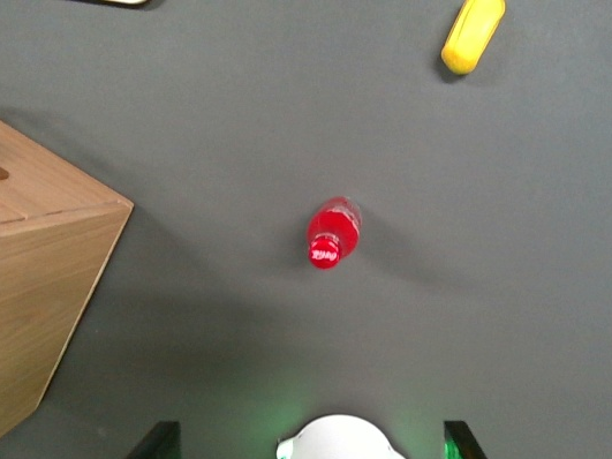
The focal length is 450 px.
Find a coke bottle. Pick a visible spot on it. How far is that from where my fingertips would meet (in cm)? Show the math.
Where the fingertips would meet: at (307, 430), depth: about 15.5 cm
Coke bottle: at (332, 233), depth: about 40.8 cm
Forward = object depth - fingertip depth = 40.8 - 15.5 = 25.3 cm
Right of the fingertips: about 0.7 cm
Down from the fingertips: about -9.3 cm
Total distance = sqrt(forward^2 + right^2 + down^2) = sqrt(25.3^2 + 0.7^2 + (-9.3)^2) = 27.0 cm
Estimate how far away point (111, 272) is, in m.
0.585
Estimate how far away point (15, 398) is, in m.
0.553
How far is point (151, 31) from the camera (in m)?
0.496
